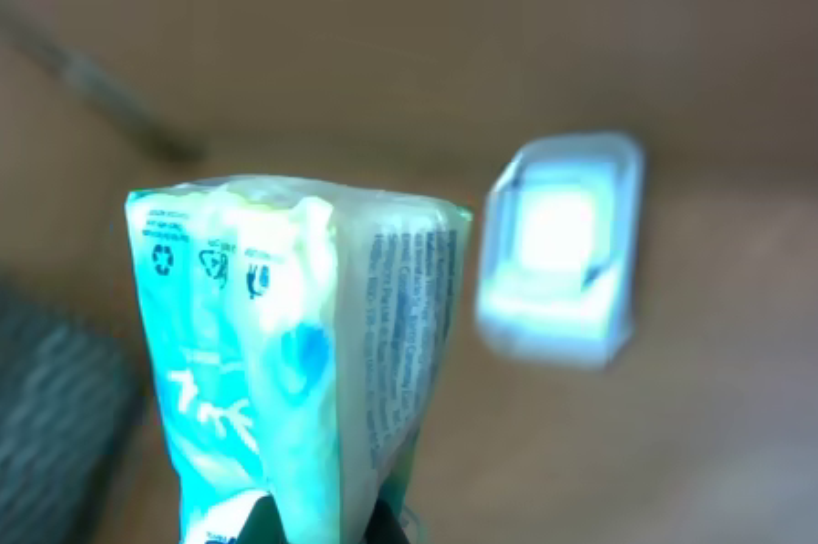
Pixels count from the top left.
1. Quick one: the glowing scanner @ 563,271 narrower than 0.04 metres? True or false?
false
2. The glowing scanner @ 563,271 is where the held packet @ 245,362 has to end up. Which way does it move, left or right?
right
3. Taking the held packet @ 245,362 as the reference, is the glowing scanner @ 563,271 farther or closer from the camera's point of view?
farther
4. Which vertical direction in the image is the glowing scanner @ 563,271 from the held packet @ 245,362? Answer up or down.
up
